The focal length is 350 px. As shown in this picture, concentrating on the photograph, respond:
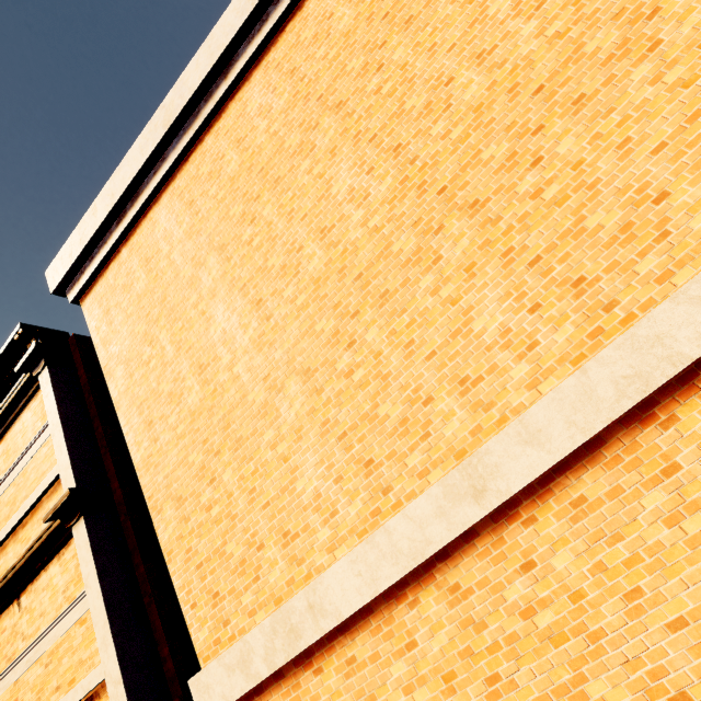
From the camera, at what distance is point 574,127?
2.96 meters

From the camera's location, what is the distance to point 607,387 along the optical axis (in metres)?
2.45

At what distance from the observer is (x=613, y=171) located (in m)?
2.77

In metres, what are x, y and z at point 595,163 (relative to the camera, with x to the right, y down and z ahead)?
(1.98, -1.51, 2.84)

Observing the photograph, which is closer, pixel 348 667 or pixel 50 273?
pixel 348 667

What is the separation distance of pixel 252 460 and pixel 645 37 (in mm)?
5208

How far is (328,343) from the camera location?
3693 mm

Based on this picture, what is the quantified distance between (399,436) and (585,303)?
1.83 m

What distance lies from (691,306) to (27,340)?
29.3 ft

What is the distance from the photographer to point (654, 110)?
271 cm

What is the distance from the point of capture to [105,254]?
5957 millimetres

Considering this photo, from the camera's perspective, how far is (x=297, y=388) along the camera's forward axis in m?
3.77

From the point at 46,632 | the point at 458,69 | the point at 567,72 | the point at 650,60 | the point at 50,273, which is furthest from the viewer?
the point at 50,273

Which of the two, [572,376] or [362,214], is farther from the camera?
[362,214]

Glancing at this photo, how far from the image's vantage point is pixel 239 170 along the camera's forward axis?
4.89 m

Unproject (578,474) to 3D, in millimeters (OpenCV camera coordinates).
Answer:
(1637, 891, 2512)

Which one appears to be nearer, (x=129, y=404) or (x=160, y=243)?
(x=129, y=404)

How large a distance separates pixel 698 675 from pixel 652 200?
3.09 metres

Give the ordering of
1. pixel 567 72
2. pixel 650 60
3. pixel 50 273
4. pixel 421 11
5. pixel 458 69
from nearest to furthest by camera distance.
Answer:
pixel 650 60
pixel 567 72
pixel 458 69
pixel 421 11
pixel 50 273

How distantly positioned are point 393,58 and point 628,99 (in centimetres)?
248

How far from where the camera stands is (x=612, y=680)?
7.34ft

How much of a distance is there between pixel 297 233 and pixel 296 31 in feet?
10.3

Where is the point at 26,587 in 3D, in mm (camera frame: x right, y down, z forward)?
(-4899, 3589, 5305)
